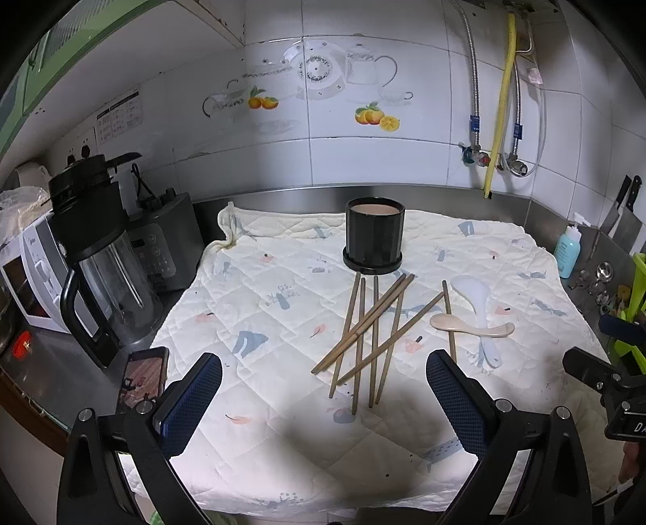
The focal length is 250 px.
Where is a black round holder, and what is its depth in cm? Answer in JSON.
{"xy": [373, 219], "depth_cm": 37.9}
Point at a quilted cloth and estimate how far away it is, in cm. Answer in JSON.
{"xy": [277, 449], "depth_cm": 19.9}
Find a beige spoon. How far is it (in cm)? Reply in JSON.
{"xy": [440, 321], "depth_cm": 32.6}
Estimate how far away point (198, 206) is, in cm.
51.3
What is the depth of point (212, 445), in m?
0.197
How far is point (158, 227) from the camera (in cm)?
34.8
